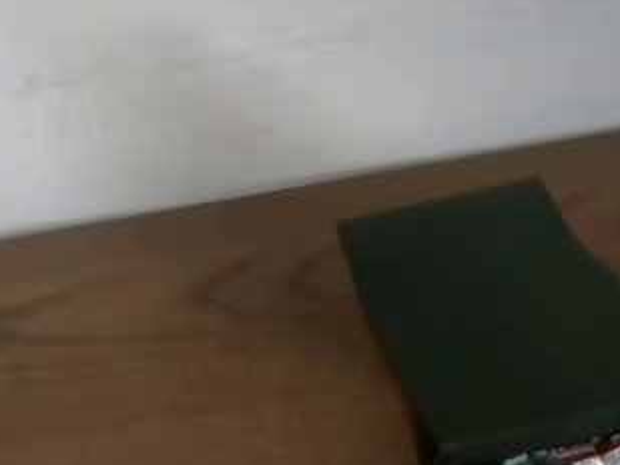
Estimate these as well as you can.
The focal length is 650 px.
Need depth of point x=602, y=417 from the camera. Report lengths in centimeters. 46.9
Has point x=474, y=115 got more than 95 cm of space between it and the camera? No.
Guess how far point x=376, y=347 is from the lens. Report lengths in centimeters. 56.3
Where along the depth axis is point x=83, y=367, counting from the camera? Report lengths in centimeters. 54.7
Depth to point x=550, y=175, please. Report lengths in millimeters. 664
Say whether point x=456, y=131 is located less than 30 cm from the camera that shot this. No.
